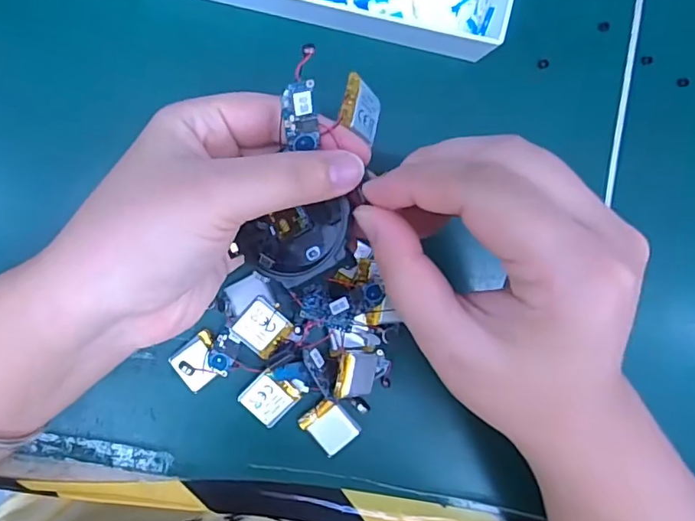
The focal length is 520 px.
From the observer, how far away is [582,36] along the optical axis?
11.31 inches

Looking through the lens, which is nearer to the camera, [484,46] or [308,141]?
[308,141]

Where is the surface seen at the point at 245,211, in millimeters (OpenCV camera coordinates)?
(-35, -16, 168)

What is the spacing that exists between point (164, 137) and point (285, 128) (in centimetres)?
4.5

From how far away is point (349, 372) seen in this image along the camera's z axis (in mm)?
244

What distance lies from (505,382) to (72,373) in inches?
5.88

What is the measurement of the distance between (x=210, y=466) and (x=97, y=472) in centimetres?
5.4

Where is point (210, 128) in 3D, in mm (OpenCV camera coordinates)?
(-53, -50, 190)

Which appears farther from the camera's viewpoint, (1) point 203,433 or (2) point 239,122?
(1) point 203,433

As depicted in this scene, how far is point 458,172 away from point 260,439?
0.531ft

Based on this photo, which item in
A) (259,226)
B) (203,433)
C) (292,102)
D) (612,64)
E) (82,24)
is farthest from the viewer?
(82,24)

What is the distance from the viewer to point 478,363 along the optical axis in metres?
0.179

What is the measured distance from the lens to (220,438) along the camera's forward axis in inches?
9.91

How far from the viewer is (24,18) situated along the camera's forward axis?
0.562 metres

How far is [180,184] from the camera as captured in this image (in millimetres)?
165

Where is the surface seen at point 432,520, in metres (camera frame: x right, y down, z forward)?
(0.038, 0.126, 0.273)

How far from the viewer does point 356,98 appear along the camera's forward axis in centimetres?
20.0

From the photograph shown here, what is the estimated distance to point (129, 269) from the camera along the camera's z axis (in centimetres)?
16.2

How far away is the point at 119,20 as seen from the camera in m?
0.646

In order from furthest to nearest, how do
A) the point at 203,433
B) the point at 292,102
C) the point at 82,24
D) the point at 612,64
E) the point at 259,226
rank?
the point at 82,24, the point at 612,64, the point at 203,433, the point at 259,226, the point at 292,102

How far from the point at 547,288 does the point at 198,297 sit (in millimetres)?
122

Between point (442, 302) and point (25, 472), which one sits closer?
point (442, 302)
